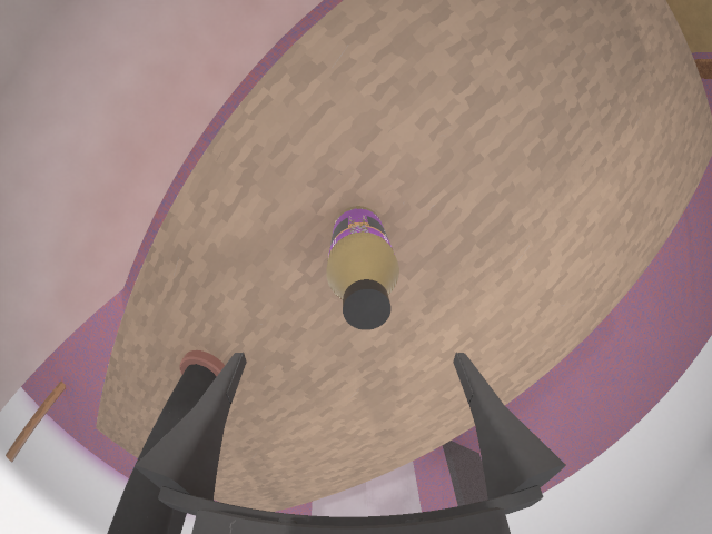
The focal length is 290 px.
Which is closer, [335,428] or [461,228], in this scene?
[461,228]

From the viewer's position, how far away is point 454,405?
0.474 meters

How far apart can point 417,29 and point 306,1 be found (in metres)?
0.687

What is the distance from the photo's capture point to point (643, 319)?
1.264m

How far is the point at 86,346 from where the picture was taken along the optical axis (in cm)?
122.8

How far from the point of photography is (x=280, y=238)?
33.8cm

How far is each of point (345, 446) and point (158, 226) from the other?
1035 mm

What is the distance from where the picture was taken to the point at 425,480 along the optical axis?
1.809 meters

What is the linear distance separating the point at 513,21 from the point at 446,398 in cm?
59.5

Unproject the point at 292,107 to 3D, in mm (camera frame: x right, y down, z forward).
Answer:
(-70, -175, 277)

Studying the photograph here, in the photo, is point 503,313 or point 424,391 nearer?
point 503,313

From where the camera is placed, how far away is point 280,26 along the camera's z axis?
639 millimetres

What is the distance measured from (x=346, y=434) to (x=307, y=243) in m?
0.393

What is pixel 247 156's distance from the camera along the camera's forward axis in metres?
0.297

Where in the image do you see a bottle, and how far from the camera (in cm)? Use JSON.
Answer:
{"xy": [362, 267], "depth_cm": 19.3}

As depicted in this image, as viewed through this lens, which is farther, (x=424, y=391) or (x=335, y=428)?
(x=335, y=428)

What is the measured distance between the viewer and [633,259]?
363 mm

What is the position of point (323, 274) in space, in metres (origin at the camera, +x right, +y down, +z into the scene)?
(-0.041, 0.009, 0.358)
